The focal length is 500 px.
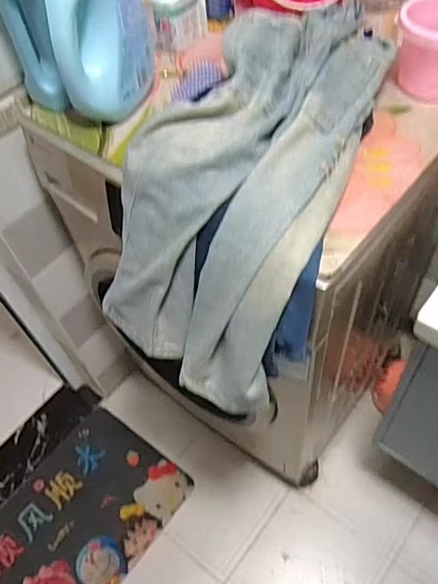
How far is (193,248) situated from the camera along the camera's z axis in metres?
0.639

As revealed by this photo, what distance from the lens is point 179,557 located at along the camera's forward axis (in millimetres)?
1254

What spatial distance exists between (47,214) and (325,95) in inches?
23.71

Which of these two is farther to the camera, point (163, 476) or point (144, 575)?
point (163, 476)

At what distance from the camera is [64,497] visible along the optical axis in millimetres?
1373

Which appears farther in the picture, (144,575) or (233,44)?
(144,575)

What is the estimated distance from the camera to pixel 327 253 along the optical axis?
0.602 meters

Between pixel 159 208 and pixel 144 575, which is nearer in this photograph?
pixel 159 208

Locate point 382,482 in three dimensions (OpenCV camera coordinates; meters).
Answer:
(0.436, 0.509, 1.295)

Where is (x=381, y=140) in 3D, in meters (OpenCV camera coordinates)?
(0.239, -0.223, 0.734)

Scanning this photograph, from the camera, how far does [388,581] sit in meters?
1.184

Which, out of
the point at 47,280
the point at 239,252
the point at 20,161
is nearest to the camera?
the point at 239,252

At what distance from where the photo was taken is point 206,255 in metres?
0.631

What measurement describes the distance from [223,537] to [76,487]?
441 millimetres

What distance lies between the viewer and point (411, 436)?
1.187 m

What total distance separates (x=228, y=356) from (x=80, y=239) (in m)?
0.520

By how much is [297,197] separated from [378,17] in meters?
0.457

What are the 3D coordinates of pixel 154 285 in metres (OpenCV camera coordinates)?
(-0.088, -0.009, 0.676)

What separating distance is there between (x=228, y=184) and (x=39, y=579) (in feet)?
3.908

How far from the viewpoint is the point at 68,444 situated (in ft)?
4.790

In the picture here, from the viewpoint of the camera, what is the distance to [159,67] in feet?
2.939

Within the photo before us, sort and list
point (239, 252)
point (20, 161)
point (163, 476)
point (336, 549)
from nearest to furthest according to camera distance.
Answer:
point (239, 252), point (20, 161), point (336, 549), point (163, 476)

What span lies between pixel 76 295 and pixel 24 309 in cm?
14.6
